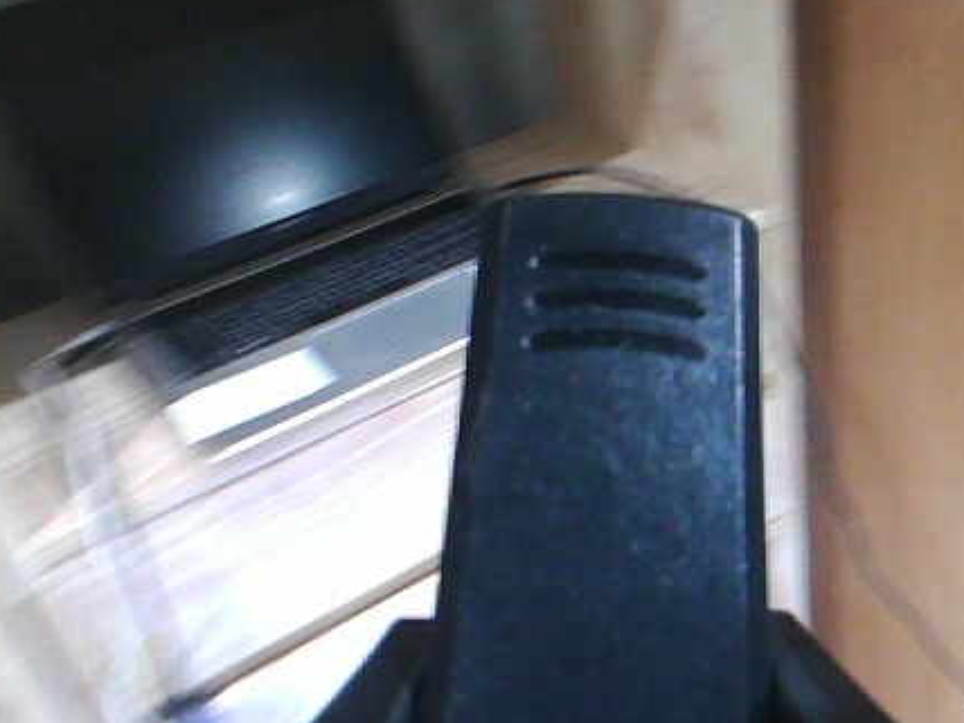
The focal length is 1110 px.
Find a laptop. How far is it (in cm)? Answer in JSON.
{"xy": [217, 120], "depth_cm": 84.9}
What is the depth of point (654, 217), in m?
0.121
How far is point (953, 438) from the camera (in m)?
0.986
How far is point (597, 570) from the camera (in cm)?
10.3
